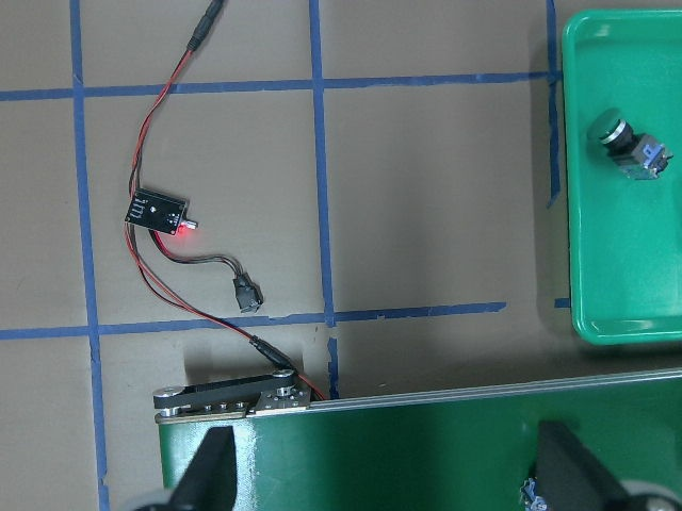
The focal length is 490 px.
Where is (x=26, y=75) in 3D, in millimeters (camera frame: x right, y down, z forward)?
(-316, -181, 488)

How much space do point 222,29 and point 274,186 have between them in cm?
16.6

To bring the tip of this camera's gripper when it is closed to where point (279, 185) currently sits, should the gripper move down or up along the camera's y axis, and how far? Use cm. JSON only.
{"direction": "up", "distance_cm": 13.1}

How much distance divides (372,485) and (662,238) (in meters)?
0.393

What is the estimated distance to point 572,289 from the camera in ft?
1.638

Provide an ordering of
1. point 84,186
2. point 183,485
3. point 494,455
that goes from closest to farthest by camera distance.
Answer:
point 183,485 → point 494,455 → point 84,186

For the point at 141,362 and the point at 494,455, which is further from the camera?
the point at 141,362

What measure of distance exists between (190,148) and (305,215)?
13.4 cm

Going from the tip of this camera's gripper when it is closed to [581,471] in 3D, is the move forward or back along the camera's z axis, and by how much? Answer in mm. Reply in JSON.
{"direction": "back", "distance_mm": 43}

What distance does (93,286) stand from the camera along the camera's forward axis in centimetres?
49.7

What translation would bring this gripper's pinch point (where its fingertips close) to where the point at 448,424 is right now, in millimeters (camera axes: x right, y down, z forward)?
(81, 92, 283)

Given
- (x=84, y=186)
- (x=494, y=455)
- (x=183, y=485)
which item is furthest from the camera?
(x=84, y=186)

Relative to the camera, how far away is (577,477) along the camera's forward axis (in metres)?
0.119

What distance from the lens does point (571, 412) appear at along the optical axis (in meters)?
0.450

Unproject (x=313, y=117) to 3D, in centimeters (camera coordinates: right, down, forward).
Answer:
(-3.1, -14.3, 50.4)

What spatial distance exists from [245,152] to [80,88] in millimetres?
175

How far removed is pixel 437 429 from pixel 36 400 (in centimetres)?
39.8

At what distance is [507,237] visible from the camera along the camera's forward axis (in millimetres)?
517

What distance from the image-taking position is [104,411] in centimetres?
50.1

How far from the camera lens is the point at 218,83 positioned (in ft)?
1.635

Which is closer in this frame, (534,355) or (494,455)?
(494,455)

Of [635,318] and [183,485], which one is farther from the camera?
[635,318]

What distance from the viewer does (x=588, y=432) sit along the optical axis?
452mm

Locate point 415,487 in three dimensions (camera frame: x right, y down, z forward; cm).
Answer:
(6.4, 20.6, 44.3)

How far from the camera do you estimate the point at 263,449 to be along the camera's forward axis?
0.436m

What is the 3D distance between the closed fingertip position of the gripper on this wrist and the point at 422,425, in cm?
30.3

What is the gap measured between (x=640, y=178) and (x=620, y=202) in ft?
0.100
